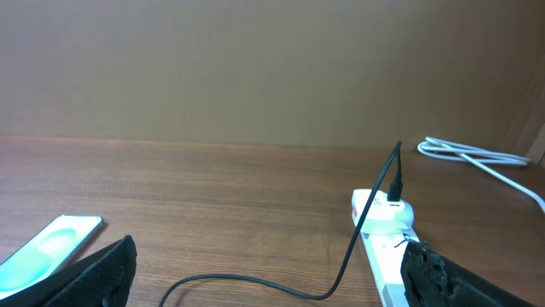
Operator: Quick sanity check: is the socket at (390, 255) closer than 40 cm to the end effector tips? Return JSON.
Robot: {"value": true}
